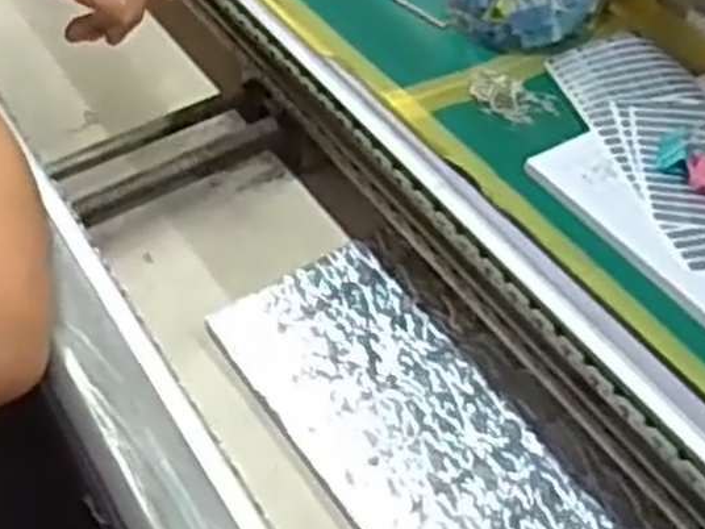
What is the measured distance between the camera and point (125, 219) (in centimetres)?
66.2

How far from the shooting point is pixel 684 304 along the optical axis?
1.625 ft

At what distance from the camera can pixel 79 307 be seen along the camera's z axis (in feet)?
1.58

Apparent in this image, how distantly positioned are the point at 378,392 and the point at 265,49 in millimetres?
224

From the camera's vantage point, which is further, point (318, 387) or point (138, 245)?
point (138, 245)

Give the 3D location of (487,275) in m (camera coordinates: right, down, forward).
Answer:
(0.066, 0.005, 0.528)

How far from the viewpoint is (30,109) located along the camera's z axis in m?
0.72

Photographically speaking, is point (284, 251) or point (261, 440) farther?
point (284, 251)

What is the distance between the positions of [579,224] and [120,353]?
23.4 cm

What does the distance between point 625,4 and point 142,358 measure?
1.215ft

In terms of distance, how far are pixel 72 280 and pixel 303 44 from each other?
216 millimetres

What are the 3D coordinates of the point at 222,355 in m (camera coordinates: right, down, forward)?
(-0.076, 0.052, 0.598)

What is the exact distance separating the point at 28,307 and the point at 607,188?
11.54 inches

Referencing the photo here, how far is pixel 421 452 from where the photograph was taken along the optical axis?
1.852ft

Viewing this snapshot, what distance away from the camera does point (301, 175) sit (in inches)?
27.54

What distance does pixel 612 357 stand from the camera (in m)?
0.49

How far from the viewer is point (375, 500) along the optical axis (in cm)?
54.9

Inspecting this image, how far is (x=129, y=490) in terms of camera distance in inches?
16.66

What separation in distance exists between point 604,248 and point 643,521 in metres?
0.14

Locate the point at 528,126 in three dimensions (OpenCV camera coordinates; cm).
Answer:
(9.5, -7.6, 57.2)

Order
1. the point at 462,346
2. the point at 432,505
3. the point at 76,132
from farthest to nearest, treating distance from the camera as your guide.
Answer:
the point at 76,132, the point at 462,346, the point at 432,505

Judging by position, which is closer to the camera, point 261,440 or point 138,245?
point 261,440

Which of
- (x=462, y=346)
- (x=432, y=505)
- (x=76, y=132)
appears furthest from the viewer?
(x=76, y=132)
